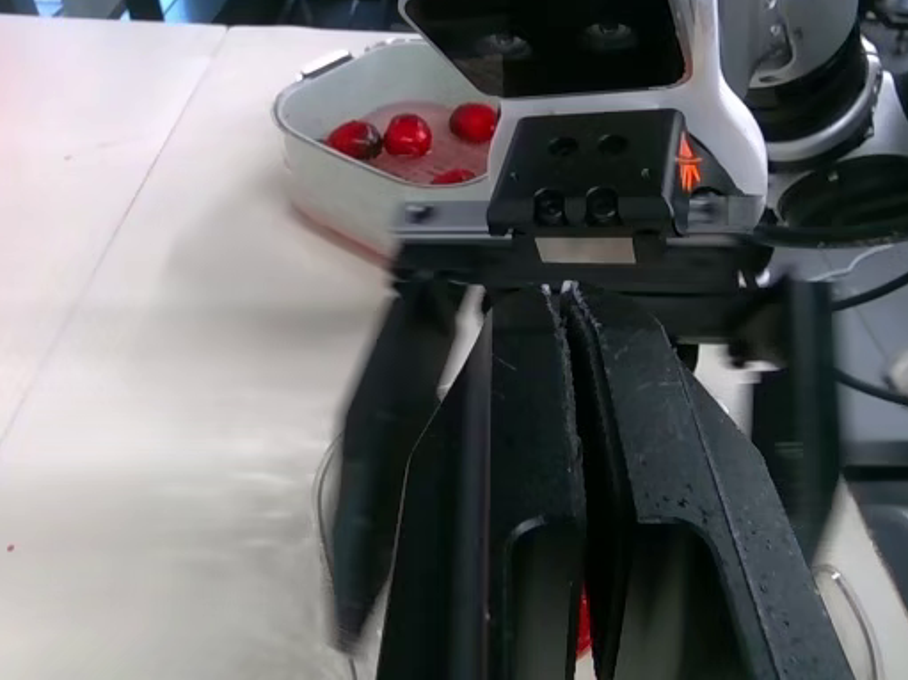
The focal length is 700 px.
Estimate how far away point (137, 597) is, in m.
0.264
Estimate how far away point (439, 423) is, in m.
0.069
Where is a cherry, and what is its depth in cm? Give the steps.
Location: (409, 134)
Endpoints: (384, 135), (430, 135)
Apparent span = 430 − 384 = 46 px
Real span ≈ 3.0 cm
Depth = focal length × real span ÷ apparent span = 700 × 3.0 ÷ 46 = 45.7 cm
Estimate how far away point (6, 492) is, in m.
0.293
